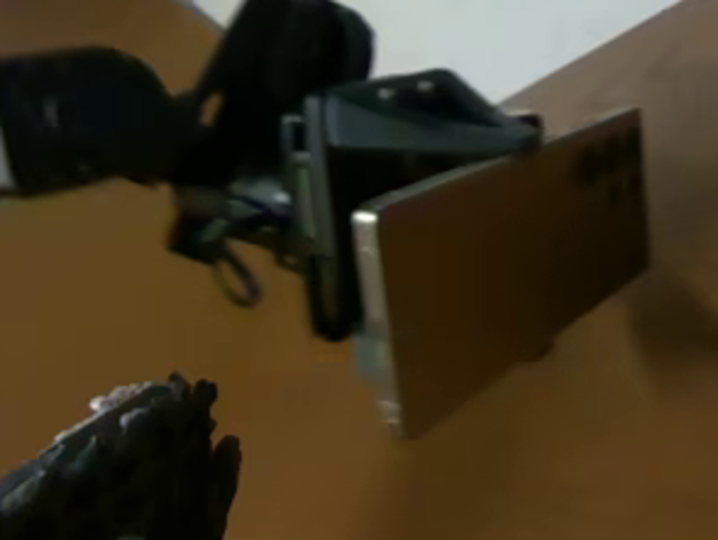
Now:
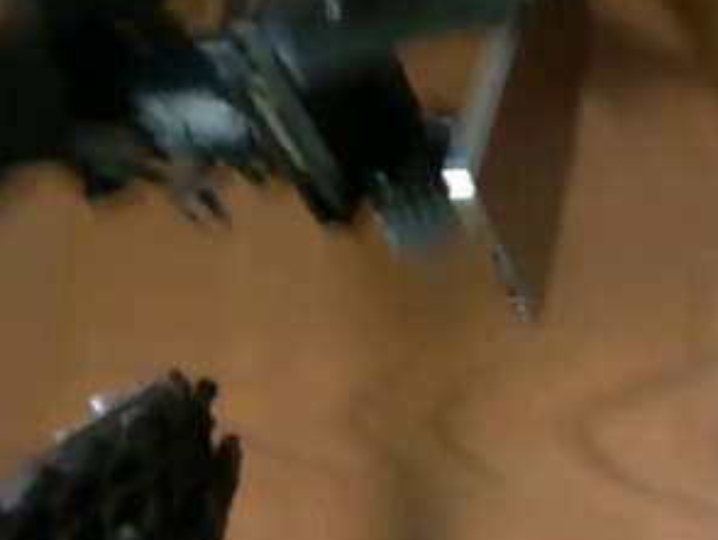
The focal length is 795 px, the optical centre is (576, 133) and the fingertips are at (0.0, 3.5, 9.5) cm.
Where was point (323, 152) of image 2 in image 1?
[330, 230]
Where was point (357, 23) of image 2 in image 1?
[387, 119]
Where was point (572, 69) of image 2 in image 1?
[597, 272]
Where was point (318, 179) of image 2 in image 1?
[322, 271]
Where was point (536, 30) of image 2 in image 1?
[545, 183]
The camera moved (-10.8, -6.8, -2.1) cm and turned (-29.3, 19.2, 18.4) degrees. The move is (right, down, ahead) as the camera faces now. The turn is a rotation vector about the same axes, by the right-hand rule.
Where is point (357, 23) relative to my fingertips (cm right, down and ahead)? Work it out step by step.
Match in image 1: (387, 119)
Lens distortion: small
Without the rotation = (387, 119) rotated by (29.3, -19.2, -18.4) degrees = (-60, -229)
Shift in x = -60 − 357 = -417 px
Pixels from centre = -60 − 576 = -636 px
Depth = (focal length × move right − pixels from centre × move ahead) ÷ shift = (795 × (-10.8) − (-636) × (-2.1)) ÷ (-417) = (-8586 − 1335.6) ÷ (-417) = -9921.6 ÷ (-417) = 23.8 cm
Right of the camera = (x − centre x) × depth ÷ focal length = (357 − 576) × 23.8 ÷ 795 = -6.6 cm
Down from the camera = (y − centre y) × depth ÷ focal length = (23 − 133) × 23.8 ÷ 795 = -3.3 cm
Offset = (right, down, depth) − fingertips = (-6.6, -3.3, 23.8) − (0.0, 3.5, 9.5) = (-6.6, -6.8, 14.3) cm
Would closing now pinch that exact spot? no
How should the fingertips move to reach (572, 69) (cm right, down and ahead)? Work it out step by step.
Match in image 1: (597, 272)
Lens distortion: small
Without the rotation = (597, 272) rotated by (29.3, -19.2, -18.4) degrees = (293, -114)
Shift in x = 293 − 572 = -279 px
Pixels from centre = 293 − 576 = -283 px
Depth = (focal length × move right − pixels from centre × move ahead) ÷ shift = (795 × (-10.8) − (-283) × (-2.1)) ÷ (-279) = (-8586 − 594.3) ÷ (-279) = -9180.3 ÷ (-279) = 32.9 cm
Right of the camera = (x − centre x) × depth ÷ focal length = (572 − 576) × 32.9 ÷ 795 = -0.2 cm
Down from the camera = (y − centre y) × depth ÷ focal length = (69 − 133) × 32.9 ÷ 795 = -2.6 cm
Offset = (right, down, depth) − fingertips = (-0.2, -2.6, 32.9) − (0.0, 3.5, 9.5) = (-0.2, -6.1, 23.4) cm
Would closing now pinch that exact spot? no
